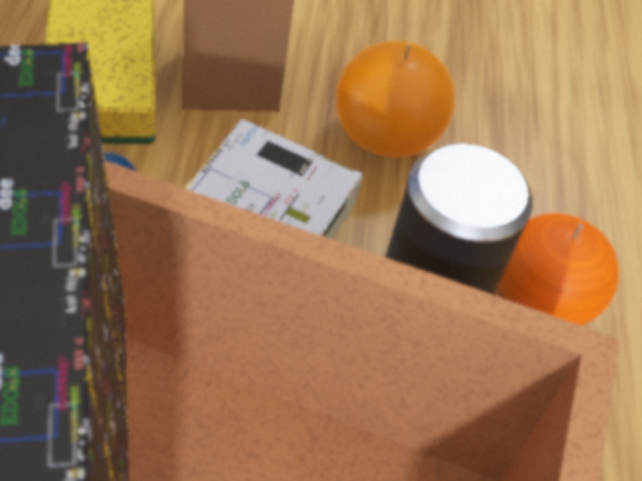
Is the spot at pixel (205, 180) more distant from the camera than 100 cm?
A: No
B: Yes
A

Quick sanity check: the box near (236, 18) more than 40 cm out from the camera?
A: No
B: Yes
B

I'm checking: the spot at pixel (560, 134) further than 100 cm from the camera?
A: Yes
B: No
B

